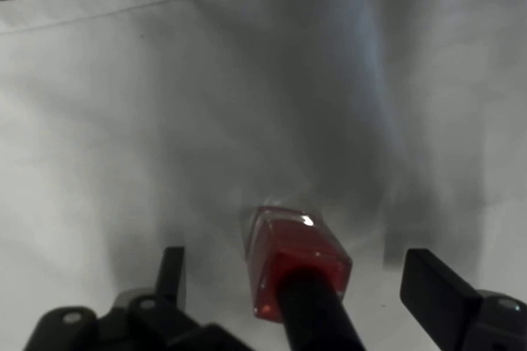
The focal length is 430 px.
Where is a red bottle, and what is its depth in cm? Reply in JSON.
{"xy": [292, 243], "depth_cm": 14.0}
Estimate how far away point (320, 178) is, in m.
0.168
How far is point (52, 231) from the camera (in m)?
0.176
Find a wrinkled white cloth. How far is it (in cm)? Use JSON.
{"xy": [69, 120], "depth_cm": 16.2}
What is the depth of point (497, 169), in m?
0.167
